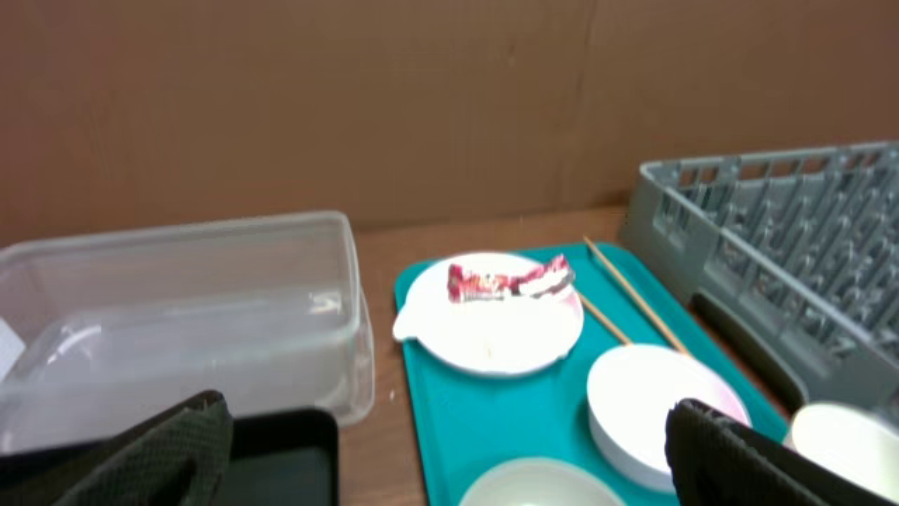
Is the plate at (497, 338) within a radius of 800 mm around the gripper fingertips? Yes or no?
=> yes
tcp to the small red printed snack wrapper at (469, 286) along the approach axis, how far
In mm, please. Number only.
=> 352
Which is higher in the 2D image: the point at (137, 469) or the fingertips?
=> the fingertips
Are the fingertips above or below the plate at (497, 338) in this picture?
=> below
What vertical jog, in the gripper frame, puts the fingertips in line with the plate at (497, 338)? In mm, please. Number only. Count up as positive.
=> -209
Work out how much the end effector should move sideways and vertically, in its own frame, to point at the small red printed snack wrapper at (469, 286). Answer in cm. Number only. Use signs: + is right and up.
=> +2.0, -17.2
